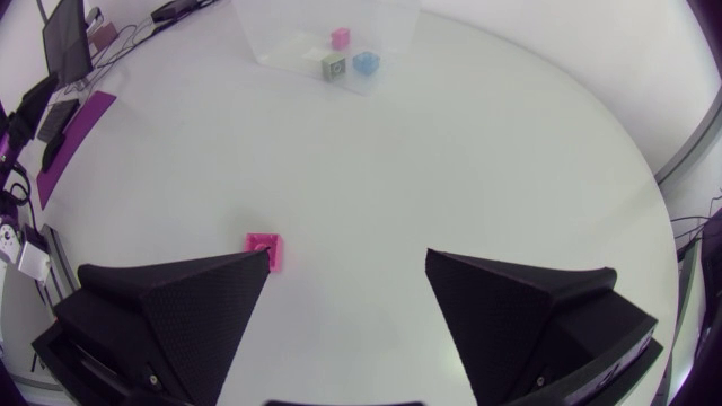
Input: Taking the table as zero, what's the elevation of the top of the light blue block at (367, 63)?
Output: 6.8 centimetres
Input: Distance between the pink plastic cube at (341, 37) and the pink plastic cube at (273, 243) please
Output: 24.4 centimetres
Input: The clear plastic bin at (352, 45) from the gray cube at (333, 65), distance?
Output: 5.6 centimetres
